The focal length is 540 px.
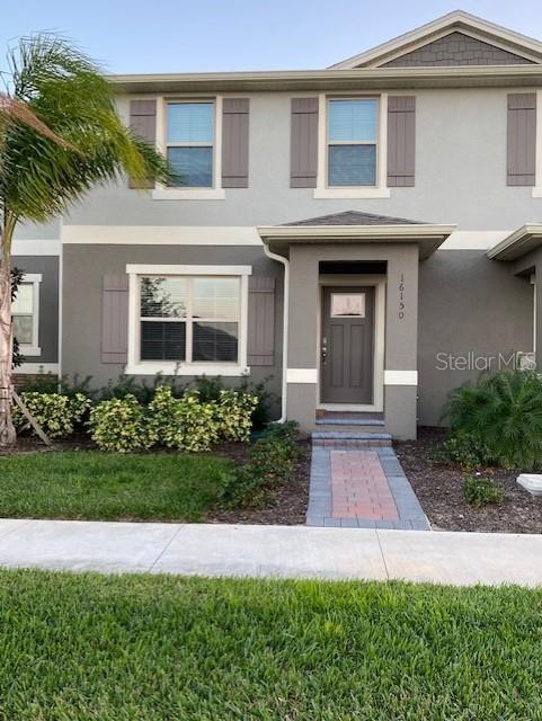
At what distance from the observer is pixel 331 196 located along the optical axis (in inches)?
361

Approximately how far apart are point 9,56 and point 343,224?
491 centimetres

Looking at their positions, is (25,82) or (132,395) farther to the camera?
(132,395)

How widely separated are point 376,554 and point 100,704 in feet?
7.77

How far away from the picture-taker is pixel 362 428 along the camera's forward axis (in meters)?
8.12

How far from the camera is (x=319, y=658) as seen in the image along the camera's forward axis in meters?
2.54

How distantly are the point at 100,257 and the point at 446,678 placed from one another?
8662 millimetres

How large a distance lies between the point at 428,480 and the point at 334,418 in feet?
8.29

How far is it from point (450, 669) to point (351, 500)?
9.78 feet

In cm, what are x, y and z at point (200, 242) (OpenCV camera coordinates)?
(-123, -204, 933)

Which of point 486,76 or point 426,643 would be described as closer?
point 426,643

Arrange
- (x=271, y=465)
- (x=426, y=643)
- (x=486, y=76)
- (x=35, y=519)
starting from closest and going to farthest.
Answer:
1. (x=426, y=643)
2. (x=35, y=519)
3. (x=271, y=465)
4. (x=486, y=76)

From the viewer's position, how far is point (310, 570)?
12.3 feet

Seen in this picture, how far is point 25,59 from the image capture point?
22.5 ft

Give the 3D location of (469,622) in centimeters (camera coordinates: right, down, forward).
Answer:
(105, 139, 286)

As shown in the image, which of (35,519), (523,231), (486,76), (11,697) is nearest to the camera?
(11,697)

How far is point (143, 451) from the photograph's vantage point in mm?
7676

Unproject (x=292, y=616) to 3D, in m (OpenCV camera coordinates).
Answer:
(0.12, 1.38, 2.90)

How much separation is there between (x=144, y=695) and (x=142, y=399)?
6.73 m

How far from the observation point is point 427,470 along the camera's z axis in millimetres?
6574

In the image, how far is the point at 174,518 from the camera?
4895 millimetres

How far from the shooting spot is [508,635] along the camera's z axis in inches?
107

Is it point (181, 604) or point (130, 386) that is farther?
point (130, 386)
